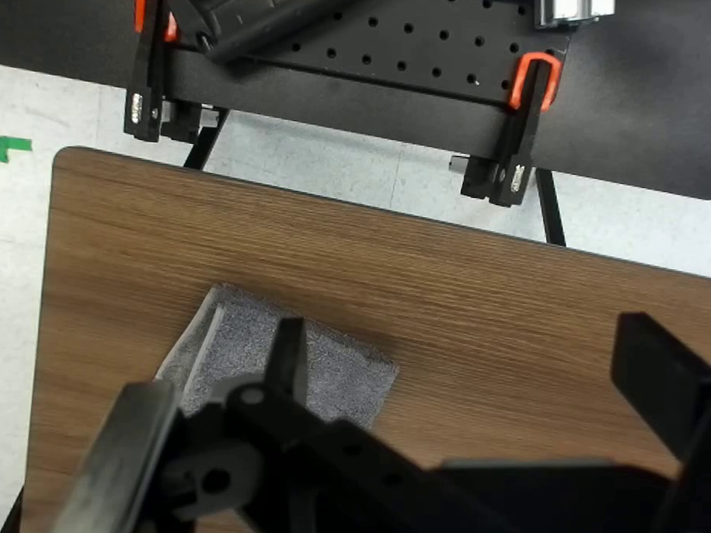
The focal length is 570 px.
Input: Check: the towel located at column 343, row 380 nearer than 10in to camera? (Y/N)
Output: N
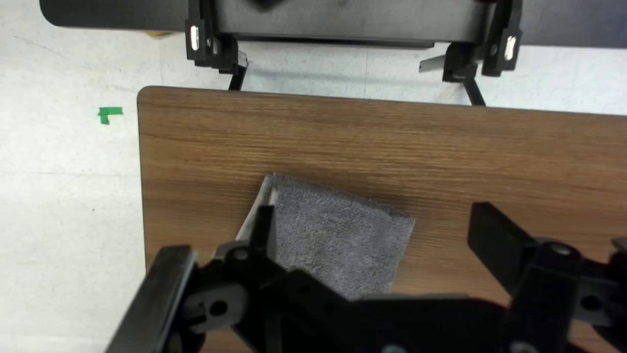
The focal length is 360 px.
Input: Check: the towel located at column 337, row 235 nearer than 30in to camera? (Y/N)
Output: Y
